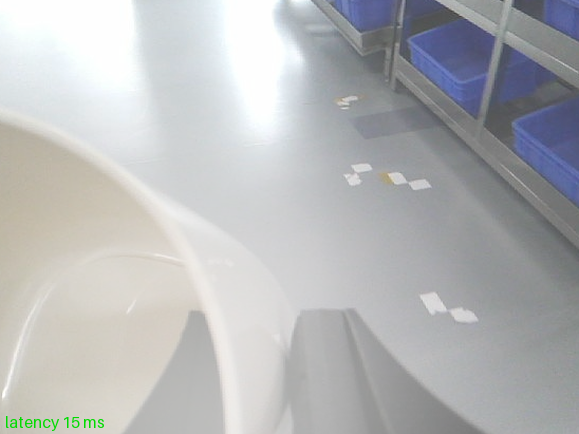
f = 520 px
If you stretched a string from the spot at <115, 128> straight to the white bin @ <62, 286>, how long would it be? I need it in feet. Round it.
7 ft.
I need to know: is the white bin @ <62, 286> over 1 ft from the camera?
No.
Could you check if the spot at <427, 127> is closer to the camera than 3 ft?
No.
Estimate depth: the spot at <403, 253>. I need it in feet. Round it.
5 ft.
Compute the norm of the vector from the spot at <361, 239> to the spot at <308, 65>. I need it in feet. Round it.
4 ft.
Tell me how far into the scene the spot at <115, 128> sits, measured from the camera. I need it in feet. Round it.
7 ft.
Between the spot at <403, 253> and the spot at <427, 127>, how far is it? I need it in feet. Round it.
2 ft.
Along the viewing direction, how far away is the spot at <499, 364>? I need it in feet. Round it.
4 ft.
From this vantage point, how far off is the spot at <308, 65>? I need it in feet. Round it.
8 ft.
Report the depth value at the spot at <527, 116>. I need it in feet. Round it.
5 ft.
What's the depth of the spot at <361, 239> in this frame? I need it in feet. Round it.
5 ft.
